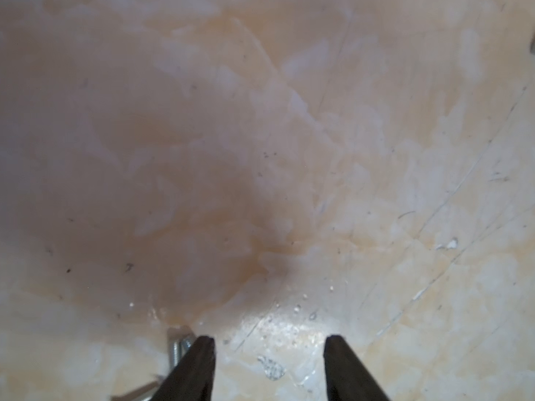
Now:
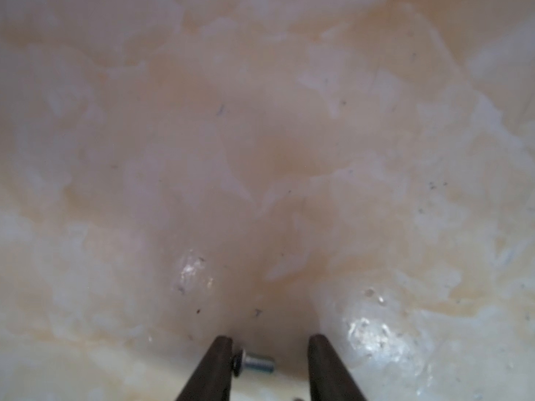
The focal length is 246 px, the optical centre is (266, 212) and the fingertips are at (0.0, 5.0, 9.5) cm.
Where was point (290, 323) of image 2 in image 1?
[161, 273]
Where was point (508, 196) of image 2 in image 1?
[317, 164]
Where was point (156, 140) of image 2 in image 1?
[15, 106]
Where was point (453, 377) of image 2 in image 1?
[294, 304]
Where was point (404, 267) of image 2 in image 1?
[251, 219]
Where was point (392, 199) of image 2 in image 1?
[238, 164]
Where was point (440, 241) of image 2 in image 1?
[275, 197]
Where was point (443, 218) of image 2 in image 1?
[275, 179]
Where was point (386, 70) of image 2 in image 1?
[225, 65]
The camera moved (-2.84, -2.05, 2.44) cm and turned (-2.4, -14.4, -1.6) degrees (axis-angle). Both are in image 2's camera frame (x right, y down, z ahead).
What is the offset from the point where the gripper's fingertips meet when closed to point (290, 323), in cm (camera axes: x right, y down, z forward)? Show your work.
Same point in image 1: (161, 273)
Lens distortion: small
With the camera's turn undone = (161, 273) rotated by (2.4, 14.4, 1.6) degrees = (228, 256)
Shift in y = 256 - 323 = -67 px
Pixels from centre = 256 - 212 = 44 px
Depth = (focal length * move down - pixels from centre * move ahead) / shift = (246 * (-2.05) - 44 * 2.44) / (-67) = (-504.3 - 107.36) / (-67) = -611.66 / (-67) = 9.1 cm
Right of the camera: about 0.9 cm
Down from the camera: about 3.9 cm
From the fingertips = (right, down, depth) - fingertips = (0.9, 3.9, 9.1) - (0.0, 5.0, 9.5) = (0.9, -1.1, -0.4) cm
Between the fingers? maybe
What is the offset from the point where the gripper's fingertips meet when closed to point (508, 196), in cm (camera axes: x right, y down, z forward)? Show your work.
Same point in image 1: (317, 164)
Lens distortion: small
With the camera's turn undone = (317, 164) rotated by (2.4, 14.4, 1.6) degrees = (389, 151)
Shift in x = 389 - 508 = -119 px
Pixels from centre = 389 - 266 = 123 px
Depth = (focal length * move right - pixels from centre * move ahead) / shift = (246 * (-2.84) - 123 * 2.44) / (-119) = (-698.64 - 300.12) / (-119) = -998.76 / (-119) = 8.4 cm
Right of the camera = (x - centre x) * depth / focal length = (508 - 266) * 8.4 / 246 = 8.3 cm
Down from the camera = (y - centre y) * depth / focal length = (196 - 212) * 8.4 / 246 = -0.5 cm
From the fingertips = (right, down, depth) - fingertips = (8.3, -0.5, 8.4) - (0.0, 5.0, 9.5) = (8.3, -5.5, -1.1) cm
Between the fingers? no
